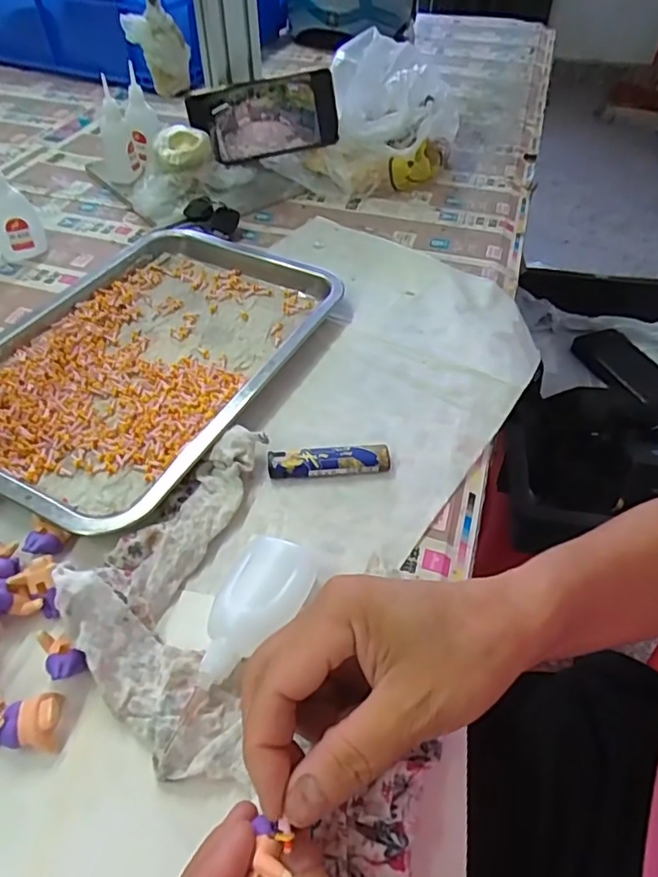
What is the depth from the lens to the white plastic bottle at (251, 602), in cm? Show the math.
Edges: (295, 544), (204, 684)
Real size across the view ≈ 8.8 cm
Size in pixels = √((295 - 204)² + (684 - 544)²) = 167 px
Focal length ≈ 580 px
Depth = focal length × real size / size in pixels = 580 × 8.8 / 167 = 30.6 cm
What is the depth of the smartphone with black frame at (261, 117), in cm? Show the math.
Edges: (190, 126), (335, 98)
Real size across the view ≈ 16.9 cm
Size in pixels = √((335 - 190)² + (126 - 98)²) = 148 px
Depth = focal length × real size / size in pixels = 580 × 16.9 / 148 = 66.2 cm
